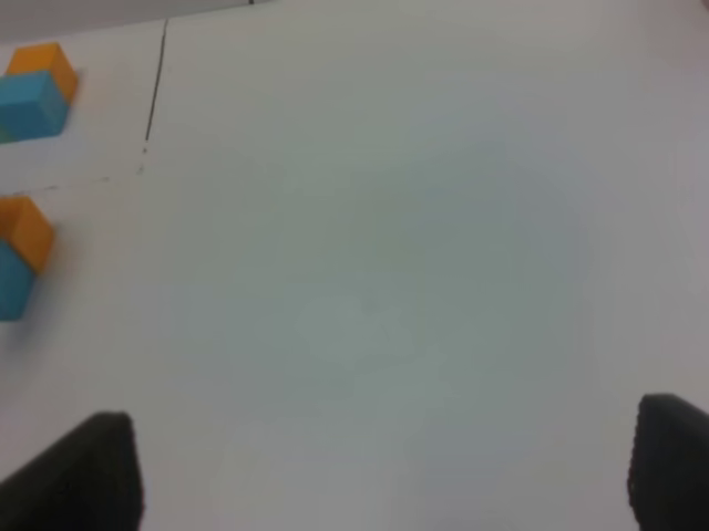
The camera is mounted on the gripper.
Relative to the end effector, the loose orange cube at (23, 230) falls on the left.
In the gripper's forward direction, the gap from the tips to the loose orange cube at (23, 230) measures 12 in.
